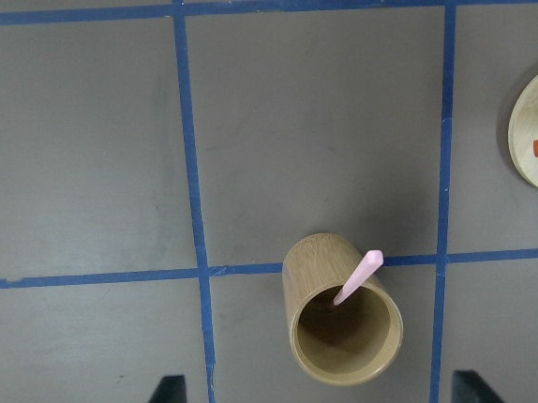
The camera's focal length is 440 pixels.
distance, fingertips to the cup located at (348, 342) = 8 inches
